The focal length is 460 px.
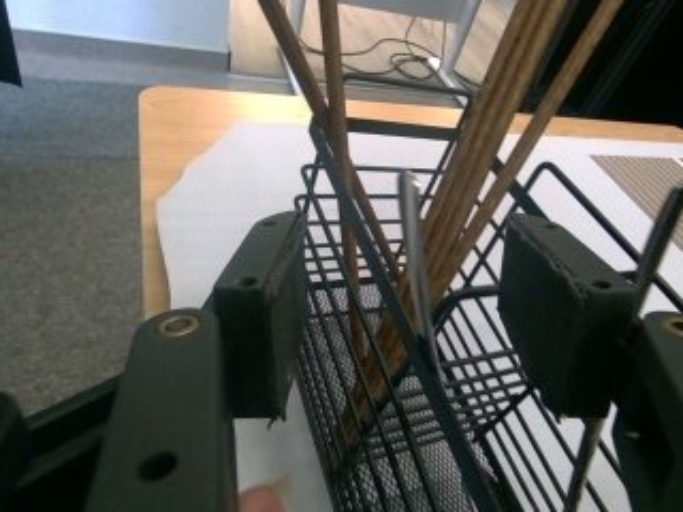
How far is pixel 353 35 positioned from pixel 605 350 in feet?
8.097

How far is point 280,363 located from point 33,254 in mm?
1148

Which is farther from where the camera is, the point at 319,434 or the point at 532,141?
the point at 319,434

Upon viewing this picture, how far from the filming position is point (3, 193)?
1130mm

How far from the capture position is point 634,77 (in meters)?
1.493

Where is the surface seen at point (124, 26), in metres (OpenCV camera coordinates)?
(-0.699, -0.744, 1.544)

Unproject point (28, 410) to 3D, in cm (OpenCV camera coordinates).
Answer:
(-53.0, 26.4, 82.3)

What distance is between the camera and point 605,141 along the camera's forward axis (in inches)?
21.71

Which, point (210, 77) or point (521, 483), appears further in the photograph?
point (210, 77)

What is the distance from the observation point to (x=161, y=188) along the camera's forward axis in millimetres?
352

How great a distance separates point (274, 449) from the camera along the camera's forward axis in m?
0.218

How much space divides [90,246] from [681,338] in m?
1.184

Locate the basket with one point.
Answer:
(393,449)

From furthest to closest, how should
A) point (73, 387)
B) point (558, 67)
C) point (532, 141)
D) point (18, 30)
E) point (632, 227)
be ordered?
point (558, 67), point (18, 30), point (73, 387), point (632, 227), point (532, 141)

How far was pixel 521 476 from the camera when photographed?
0.235 metres

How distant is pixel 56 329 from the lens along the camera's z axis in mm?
929

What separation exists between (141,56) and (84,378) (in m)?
1.186

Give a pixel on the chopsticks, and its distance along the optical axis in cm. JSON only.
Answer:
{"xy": [479, 139], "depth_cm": 19.7}

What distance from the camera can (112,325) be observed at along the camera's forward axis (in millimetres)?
960
